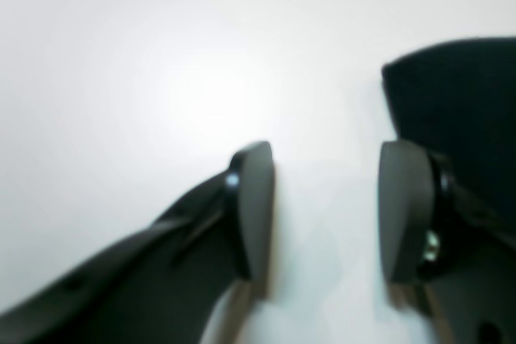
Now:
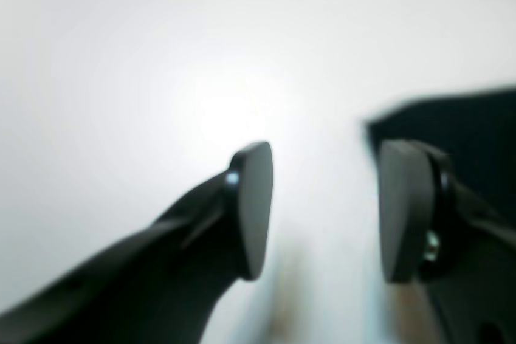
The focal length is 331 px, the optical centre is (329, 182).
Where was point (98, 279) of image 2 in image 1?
on the gripper
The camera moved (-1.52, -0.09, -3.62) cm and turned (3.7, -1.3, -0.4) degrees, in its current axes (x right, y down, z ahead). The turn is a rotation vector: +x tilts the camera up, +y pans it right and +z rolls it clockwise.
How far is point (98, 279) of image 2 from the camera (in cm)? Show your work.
In image 1: it moves with the camera, so can't triangulate
Depth by eye ≈ 5.6 cm
